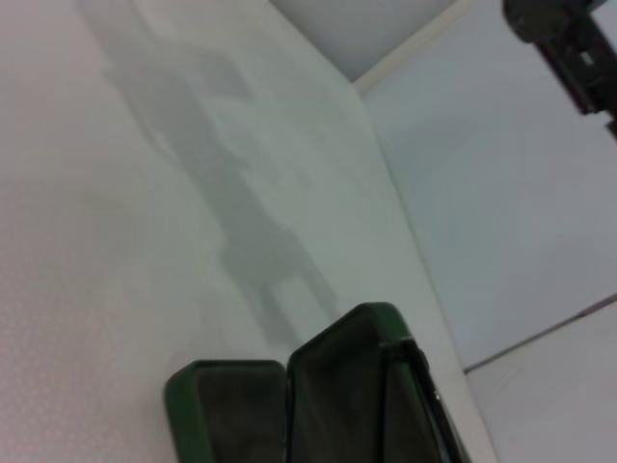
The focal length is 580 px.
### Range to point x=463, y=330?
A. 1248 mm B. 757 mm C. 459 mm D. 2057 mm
C.

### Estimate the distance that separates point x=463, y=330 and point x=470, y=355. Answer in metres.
0.021 m.

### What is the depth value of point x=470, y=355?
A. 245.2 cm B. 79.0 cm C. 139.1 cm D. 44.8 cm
D.

